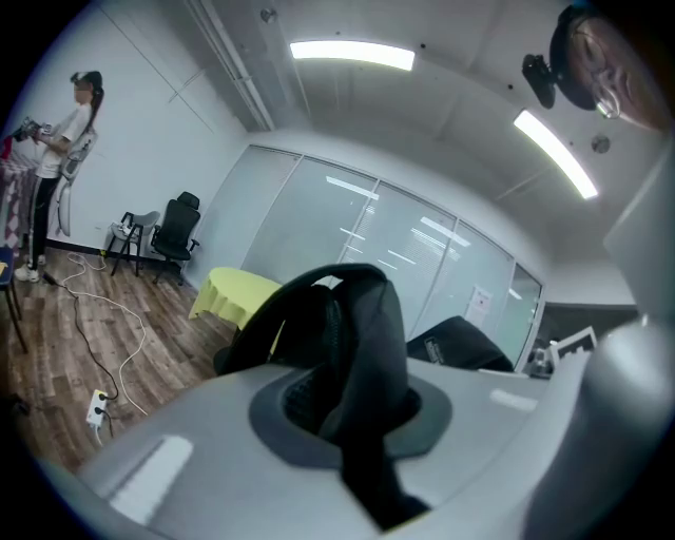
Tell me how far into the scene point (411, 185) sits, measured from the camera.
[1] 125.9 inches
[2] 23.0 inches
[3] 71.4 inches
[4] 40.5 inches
[3]
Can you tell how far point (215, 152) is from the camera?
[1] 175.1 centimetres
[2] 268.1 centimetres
[1]
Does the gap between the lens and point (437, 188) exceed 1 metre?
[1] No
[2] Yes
[2]
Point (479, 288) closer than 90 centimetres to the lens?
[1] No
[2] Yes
[1]
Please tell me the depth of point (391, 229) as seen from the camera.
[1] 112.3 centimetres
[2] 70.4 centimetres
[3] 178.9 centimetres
[3]
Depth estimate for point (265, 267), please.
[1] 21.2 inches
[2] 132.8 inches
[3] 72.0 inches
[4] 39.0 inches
[3]
